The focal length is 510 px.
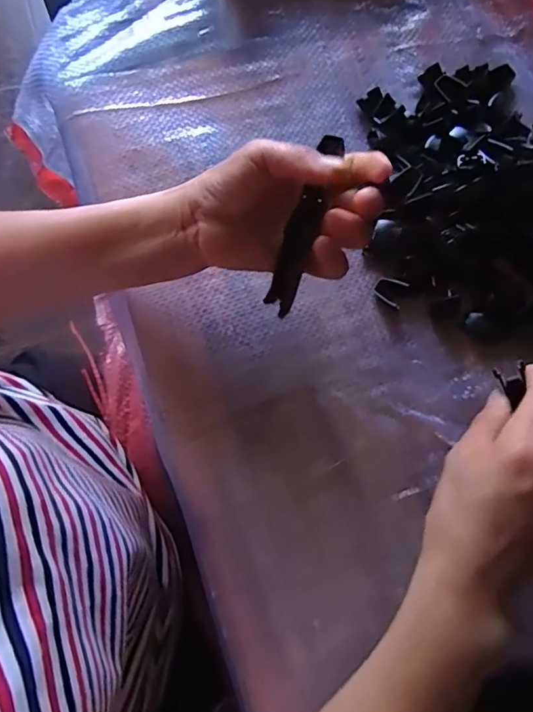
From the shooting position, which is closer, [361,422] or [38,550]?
[38,550]

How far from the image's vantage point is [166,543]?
17.09 inches

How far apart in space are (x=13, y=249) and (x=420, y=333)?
0.875 ft

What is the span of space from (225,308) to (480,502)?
0.648ft

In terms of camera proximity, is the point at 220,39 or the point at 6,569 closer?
the point at 6,569

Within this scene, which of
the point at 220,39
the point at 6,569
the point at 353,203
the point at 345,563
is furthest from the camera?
the point at 220,39

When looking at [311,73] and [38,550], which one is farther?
[311,73]

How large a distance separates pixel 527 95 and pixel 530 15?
76 mm

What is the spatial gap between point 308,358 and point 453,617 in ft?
0.548

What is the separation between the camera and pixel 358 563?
333mm

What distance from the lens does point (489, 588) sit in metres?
0.254

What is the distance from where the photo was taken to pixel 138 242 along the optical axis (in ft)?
0.978

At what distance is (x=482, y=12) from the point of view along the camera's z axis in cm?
38.8

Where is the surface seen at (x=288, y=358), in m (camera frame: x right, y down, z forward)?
(0.017, 0.000, 0.354)

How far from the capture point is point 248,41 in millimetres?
374

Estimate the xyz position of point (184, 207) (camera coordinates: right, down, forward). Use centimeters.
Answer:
(-4.6, -8.7, 28.6)

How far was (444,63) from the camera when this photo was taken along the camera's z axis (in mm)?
378

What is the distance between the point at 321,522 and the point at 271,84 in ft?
1.051

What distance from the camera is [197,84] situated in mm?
373

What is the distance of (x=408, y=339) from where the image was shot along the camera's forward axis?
0.356 meters

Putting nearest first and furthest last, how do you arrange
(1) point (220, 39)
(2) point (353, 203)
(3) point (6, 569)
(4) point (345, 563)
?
(3) point (6, 569) → (2) point (353, 203) → (4) point (345, 563) → (1) point (220, 39)

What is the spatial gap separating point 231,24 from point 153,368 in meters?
0.275

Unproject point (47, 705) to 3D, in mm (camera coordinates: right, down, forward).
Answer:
(-77, 123, 214)
